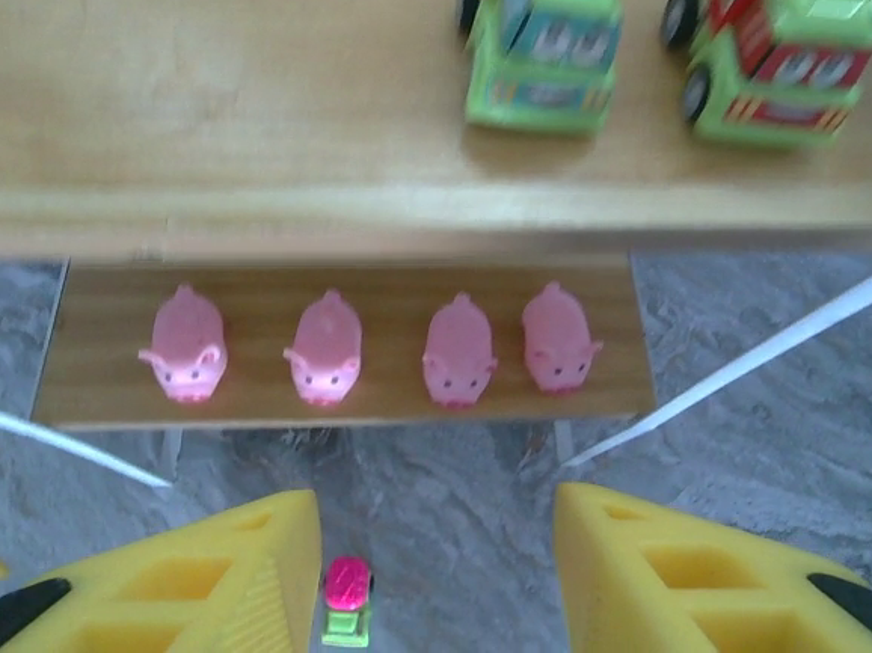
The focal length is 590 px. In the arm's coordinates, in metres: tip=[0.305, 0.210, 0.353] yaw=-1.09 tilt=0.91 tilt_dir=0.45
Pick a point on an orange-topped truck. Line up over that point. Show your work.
Orange-topped truck: pixel (540, 11)
Going straight down, the gripper lands at: (415, 571)
Offset right in the image: about 0.019 m
Offset up in the image: about 0.080 m
Image right, in the arm's axes = (cos(yaw), sin(yaw)) = (cos(-1.09), sin(-1.09)) = (0.462, -0.887)
Image up, in the arm's axes = (-sin(yaw), cos(yaw)) = (0.887, 0.462)
Move = offset right * image right + offset up * image up = 0.019 * (0.462, -0.887) + 0.080 * (0.887, 0.462) = (0.080, 0.020) m
New position = tip + move = (0.305, 0.210) + (0.080, 0.020) = (0.385, 0.230) m
Length of the move = sqrt(0.080^2 + 0.020^2) = 0.082 m
Lined up already (within 0.02 m)? 0.082 >= 0.02, so no
